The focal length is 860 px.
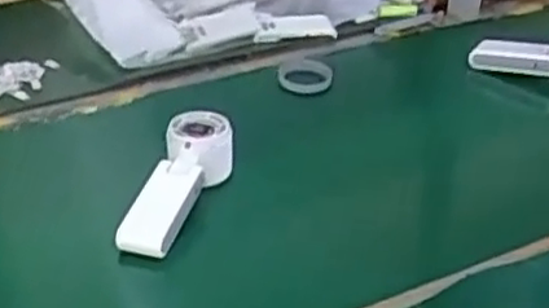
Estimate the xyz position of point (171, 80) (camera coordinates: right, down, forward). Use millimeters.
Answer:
(-115, -81, 956)

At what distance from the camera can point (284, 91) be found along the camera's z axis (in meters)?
0.917

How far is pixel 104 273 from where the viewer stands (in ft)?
3.020

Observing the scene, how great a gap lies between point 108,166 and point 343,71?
285mm

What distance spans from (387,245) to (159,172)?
41.1 centimetres

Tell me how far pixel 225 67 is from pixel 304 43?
10.2 centimetres

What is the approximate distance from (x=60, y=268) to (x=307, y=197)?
0.896ft

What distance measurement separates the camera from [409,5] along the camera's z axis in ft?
3.584

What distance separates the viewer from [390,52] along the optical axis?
1.022 m

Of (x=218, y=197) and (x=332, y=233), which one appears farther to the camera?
(x=332, y=233)

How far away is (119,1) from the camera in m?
1.056

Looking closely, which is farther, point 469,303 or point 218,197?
point 218,197

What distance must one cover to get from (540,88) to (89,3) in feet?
1.777

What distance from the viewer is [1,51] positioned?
3.313ft

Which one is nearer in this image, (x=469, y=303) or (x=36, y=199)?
(x=469, y=303)

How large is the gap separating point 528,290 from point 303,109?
0.337 m

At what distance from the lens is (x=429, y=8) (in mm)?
1103

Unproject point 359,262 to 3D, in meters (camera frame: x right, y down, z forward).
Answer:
(0.106, 0.135, 1.064)

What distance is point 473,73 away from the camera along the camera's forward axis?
3.197 feet

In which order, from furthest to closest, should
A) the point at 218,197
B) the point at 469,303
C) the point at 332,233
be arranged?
the point at 332,233
the point at 218,197
the point at 469,303

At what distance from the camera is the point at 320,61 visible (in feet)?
3.206

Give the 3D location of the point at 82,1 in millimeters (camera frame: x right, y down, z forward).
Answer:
(-242, -191, 1083)

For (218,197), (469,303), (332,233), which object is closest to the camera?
(469,303)
